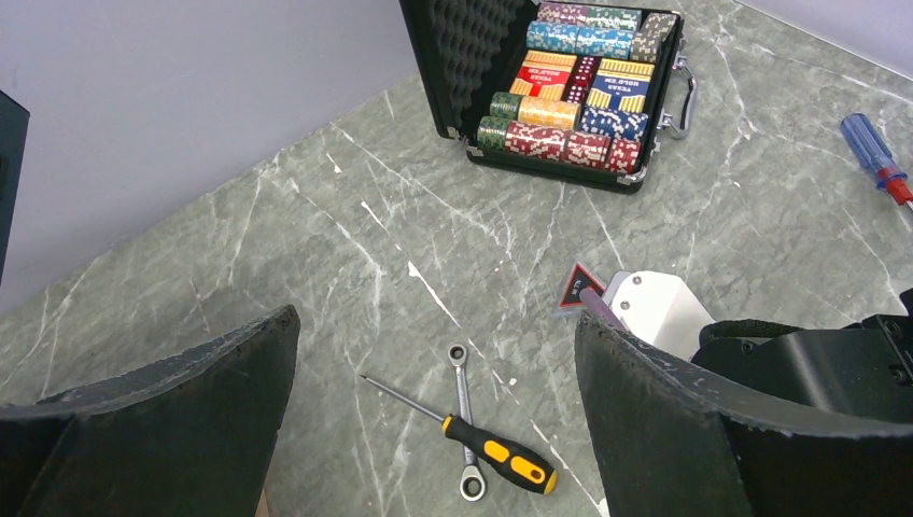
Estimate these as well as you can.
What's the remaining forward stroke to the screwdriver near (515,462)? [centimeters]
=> 3.0 centimeters
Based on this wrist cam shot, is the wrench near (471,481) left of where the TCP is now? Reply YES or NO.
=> NO
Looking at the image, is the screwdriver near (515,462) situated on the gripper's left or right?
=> right
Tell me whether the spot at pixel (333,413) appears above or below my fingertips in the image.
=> below
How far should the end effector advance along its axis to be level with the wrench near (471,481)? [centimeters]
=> 2.4 centimeters
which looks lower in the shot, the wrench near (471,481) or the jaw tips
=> the wrench near (471,481)
